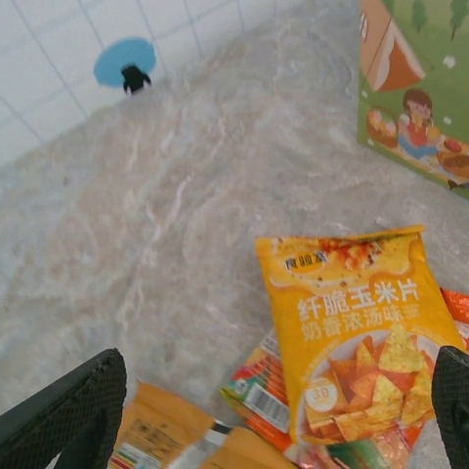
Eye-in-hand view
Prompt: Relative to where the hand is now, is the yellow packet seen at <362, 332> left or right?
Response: right

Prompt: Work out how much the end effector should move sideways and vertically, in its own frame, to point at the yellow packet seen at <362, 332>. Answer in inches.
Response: 2.3 right, 4.0 down

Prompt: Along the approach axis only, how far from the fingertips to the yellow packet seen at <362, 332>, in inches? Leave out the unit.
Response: 5.1

